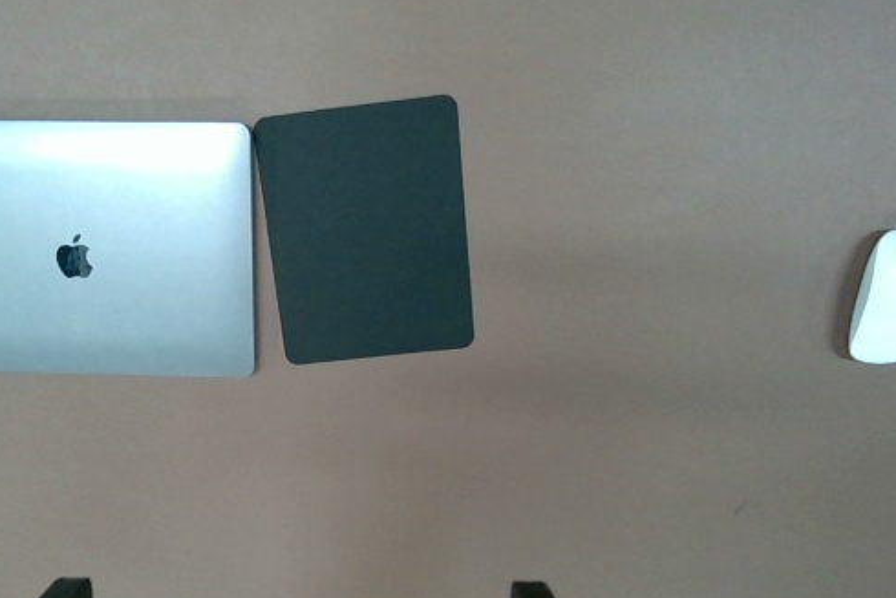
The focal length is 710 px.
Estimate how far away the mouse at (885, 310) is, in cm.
60.3
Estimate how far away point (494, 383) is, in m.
0.62
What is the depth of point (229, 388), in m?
0.63
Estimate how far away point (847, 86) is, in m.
0.55
